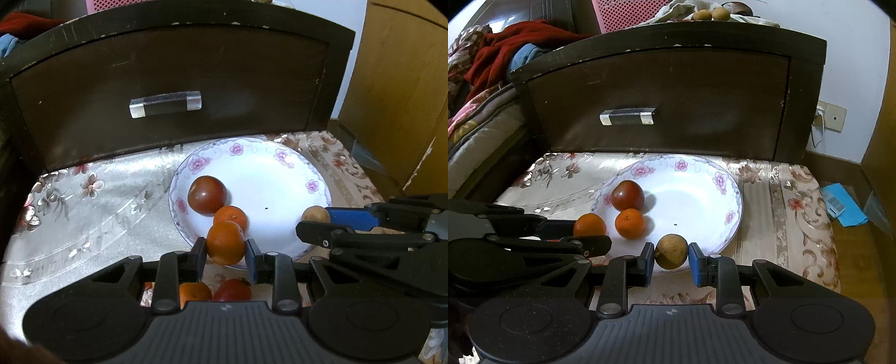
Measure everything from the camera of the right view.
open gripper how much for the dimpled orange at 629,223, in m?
About 0.035 metres

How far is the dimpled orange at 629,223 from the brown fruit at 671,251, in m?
About 0.103 metres

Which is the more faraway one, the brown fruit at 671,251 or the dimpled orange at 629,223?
The dimpled orange

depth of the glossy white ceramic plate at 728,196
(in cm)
About 24.0 centimetres

